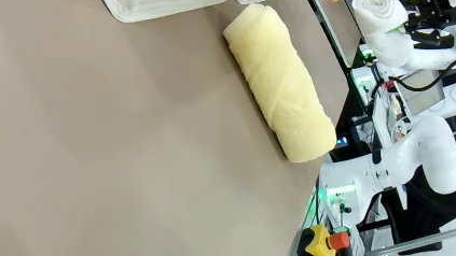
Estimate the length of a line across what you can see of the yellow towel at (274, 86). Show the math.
Real size: about 8.1 cm
Opposite edges: (253, 97), (306, 70)
Size in pixels = sqrt((306 - 253)^2 + (97 - 70)^2) = 59 px
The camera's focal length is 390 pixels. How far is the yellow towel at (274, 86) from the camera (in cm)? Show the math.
Depth = focal length * real size / size in pixels = 390 * 8.1 / 59 = 53.5 cm
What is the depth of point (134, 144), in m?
0.312
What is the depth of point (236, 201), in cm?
41.3
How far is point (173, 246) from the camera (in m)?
0.316
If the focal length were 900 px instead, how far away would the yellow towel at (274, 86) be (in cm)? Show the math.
Depth = focal length * real size / size in pixels = 900 * 8.1 / 59 = 123.6 cm
